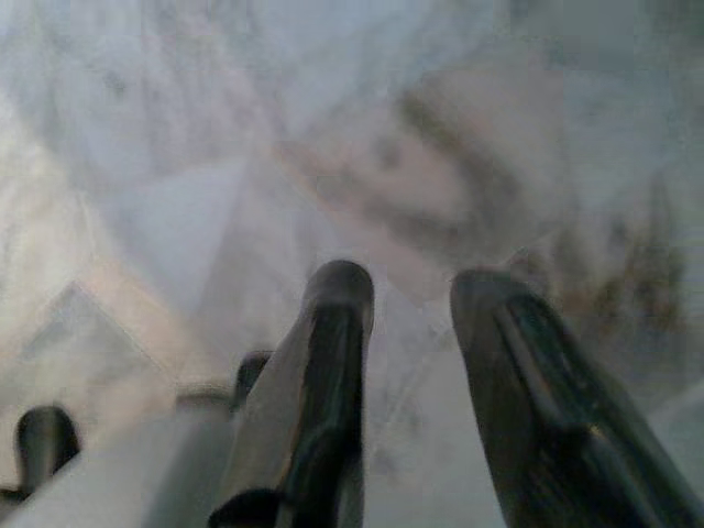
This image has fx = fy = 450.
In three-dimensional space, how far apart are the spot at (165, 393) and the spot at (180, 114) (m)? Return JSON.
Answer: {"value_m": 0.396}
What distance separates the spot at (58, 155) from the spot at (417, 479) (m)? Return JSON.
Answer: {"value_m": 0.684}
Tell me the distance between the spot at (235, 91) and the spot at (161, 297). (Unit: m) Return JSON.
Answer: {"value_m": 0.317}
Estimate how far from the lens the spot at (161, 297) is. (Unit: m) Return JSON.
Answer: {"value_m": 0.620}
the depth at the spot at (235, 91) (m)? Return JSON.
Answer: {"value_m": 0.652}
How far from the camera would you say the spot at (165, 393) is (m)? Return JSON.
Answer: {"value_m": 0.608}
What's the z-distance of the spot at (497, 35) from the camera (m)? Return JSON.
Answer: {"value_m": 0.704}
